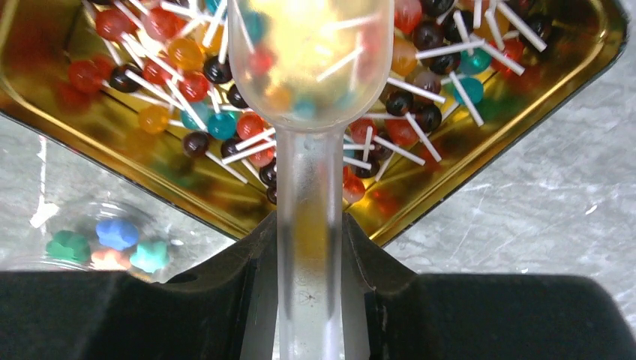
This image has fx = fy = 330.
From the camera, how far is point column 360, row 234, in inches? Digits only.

4.4

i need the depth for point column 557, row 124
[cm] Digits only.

18.9

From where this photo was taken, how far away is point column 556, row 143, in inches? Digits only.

7.7

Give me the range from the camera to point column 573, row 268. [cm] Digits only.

25.9

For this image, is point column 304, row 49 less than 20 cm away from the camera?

Yes

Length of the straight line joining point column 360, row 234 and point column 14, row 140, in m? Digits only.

0.203

